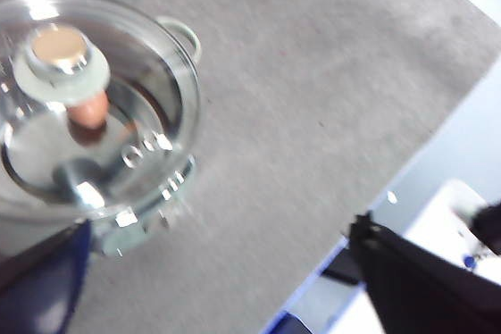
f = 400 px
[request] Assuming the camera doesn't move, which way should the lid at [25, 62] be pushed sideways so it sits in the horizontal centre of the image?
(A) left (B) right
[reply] B
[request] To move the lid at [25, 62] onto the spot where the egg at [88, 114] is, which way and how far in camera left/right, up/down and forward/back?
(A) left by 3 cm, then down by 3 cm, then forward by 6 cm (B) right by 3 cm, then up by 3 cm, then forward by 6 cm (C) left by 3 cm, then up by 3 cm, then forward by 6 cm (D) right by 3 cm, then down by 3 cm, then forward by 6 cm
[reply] D
